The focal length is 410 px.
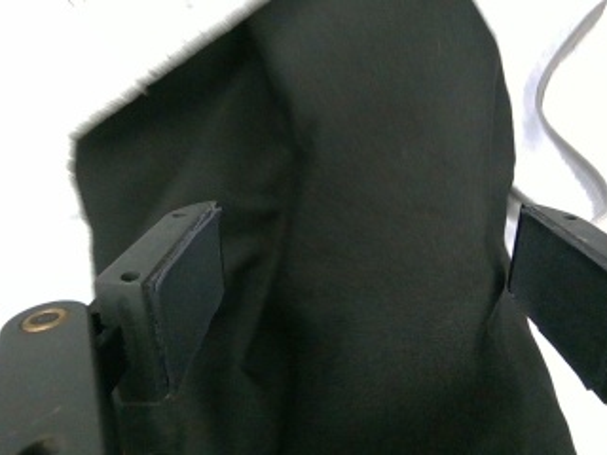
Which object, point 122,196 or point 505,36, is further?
point 505,36

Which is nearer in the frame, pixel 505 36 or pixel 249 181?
pixel 249 181

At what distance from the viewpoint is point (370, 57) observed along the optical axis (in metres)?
0.12

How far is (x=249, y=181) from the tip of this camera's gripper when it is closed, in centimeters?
5.3

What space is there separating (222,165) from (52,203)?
0.09 m

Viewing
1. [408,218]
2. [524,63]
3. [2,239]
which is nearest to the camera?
[408,218]

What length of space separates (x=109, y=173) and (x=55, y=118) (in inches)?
2.71

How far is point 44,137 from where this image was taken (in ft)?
0.63

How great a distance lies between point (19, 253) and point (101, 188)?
2.12 inches

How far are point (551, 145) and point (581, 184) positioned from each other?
0.02 meters

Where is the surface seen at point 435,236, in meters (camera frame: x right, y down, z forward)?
(0.035, 0.002, 0.105)

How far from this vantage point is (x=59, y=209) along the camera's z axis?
180 mm

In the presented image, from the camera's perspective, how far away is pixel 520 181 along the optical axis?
187 mm

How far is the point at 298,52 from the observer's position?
0.12 metres

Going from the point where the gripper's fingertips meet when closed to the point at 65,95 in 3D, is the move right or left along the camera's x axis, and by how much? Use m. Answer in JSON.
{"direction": "left", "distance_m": 0.128}

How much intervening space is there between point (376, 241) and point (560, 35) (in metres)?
0.20

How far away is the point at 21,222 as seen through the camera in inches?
7.01

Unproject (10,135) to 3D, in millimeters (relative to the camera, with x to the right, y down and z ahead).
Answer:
(-129, -41, 192)

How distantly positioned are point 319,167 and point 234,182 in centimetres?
4.5

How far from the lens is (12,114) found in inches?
7.72

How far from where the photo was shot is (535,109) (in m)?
0.20

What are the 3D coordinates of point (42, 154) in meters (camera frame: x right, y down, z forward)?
(-0.113, -0.032, 0.189)

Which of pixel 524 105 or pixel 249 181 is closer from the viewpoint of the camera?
pixel 249 181

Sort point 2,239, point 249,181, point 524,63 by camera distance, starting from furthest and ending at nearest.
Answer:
point 524,63 → point 2,239 → point 249,181

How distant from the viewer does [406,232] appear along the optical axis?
0.10 meters

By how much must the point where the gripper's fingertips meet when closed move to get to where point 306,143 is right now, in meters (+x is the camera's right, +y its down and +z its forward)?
(-0.019, -0.025, 0.001)
